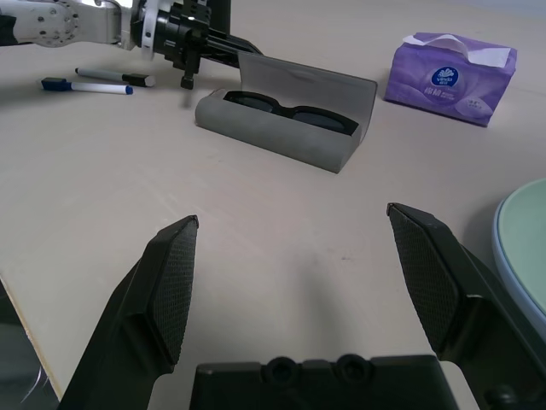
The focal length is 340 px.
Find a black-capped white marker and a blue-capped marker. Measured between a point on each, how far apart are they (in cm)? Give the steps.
Black-capped white marker: at (139, 80), depth: about 42.6 cm
Blue-capped marker: at (52, 84), depth: about 40.5 cm
Offset across the image: about 9.9 cm
Depth offset = 42.6 - 40.5 = 2.1 cm
Total distance = sqrt(offset across the image^2 + depth offset^2) = sqrt(9.9^2 + 2.1^2) = 10.1 cm
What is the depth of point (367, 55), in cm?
55.1
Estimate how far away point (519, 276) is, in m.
0.180
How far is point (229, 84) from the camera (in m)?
0.445
